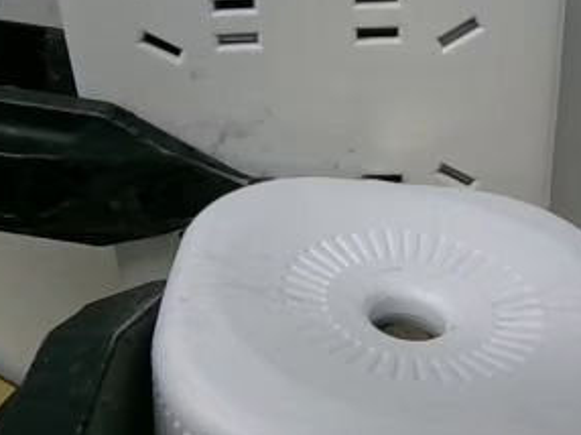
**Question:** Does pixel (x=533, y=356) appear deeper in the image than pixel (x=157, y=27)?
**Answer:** No.

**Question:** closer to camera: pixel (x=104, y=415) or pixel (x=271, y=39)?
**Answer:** Pixel (x=104, y=415).

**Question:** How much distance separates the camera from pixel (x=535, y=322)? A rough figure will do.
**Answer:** 0.09 meters.

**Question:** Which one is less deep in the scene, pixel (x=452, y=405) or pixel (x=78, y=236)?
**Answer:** Pixel (x=452, y=405).

